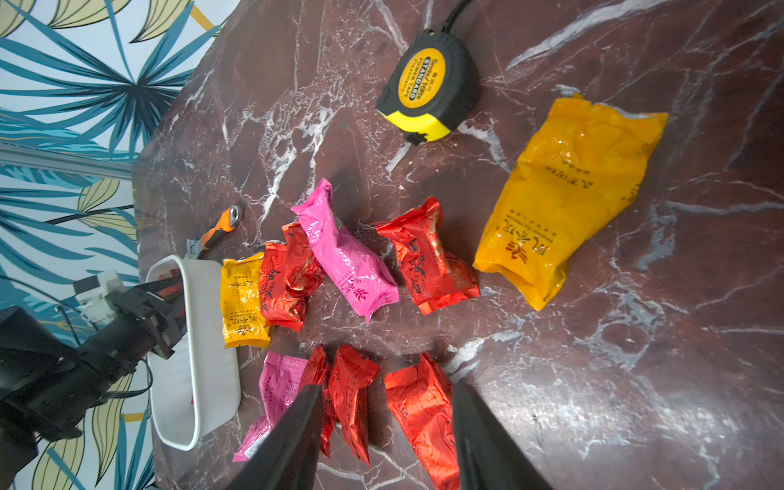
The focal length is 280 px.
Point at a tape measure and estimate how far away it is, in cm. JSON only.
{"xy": [428, 96], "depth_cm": 20.2}
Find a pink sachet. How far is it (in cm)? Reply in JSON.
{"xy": [355, 268], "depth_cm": 23.8}
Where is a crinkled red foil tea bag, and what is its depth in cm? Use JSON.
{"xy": [439, 276], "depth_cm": 19.8}
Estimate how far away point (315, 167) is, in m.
0.323
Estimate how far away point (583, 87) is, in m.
0.181
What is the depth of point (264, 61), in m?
0.382
